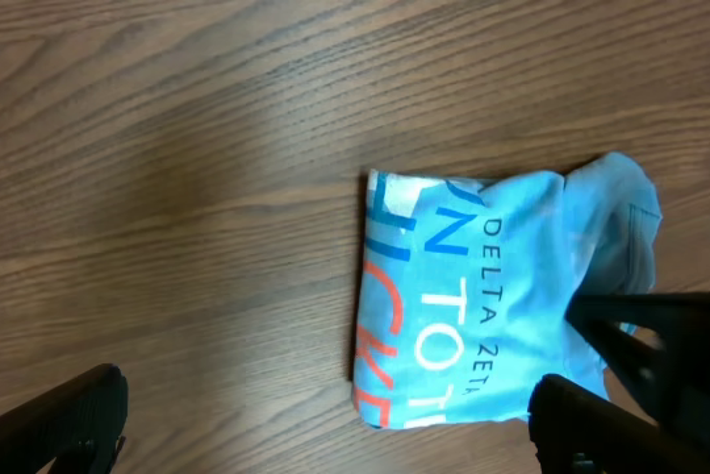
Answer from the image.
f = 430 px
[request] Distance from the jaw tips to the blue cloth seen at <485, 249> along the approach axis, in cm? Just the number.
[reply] 19.0
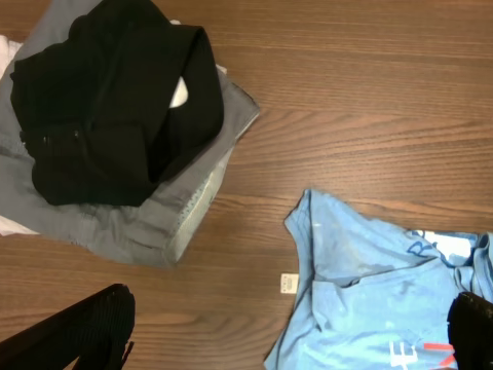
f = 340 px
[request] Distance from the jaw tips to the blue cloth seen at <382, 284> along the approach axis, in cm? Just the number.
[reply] 25.6
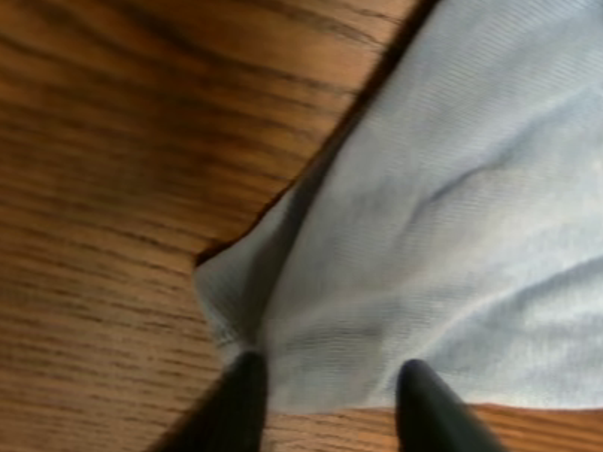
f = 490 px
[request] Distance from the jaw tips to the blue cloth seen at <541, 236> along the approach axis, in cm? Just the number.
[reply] 3.5
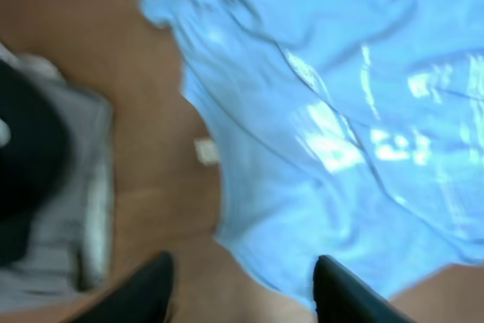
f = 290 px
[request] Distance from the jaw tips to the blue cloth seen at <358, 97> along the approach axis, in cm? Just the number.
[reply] 26.7
